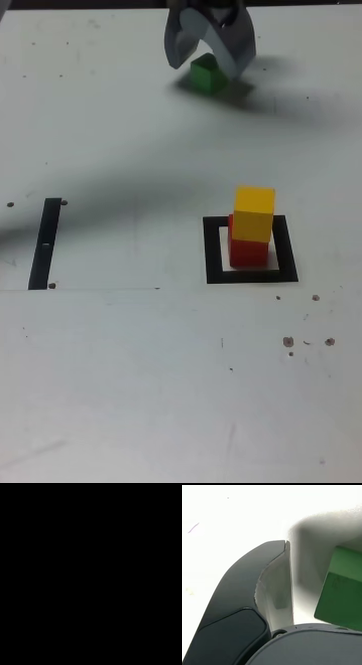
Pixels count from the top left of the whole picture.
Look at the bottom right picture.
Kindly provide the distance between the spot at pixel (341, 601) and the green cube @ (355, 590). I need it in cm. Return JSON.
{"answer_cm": 1.2}

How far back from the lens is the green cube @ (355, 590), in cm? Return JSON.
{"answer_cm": 12.2}

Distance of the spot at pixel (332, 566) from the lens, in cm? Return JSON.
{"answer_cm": 12.8}

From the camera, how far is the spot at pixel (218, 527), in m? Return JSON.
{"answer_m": 0.186}

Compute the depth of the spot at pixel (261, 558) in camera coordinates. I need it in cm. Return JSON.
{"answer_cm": 10.0}

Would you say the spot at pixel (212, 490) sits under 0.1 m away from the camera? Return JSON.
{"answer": false}

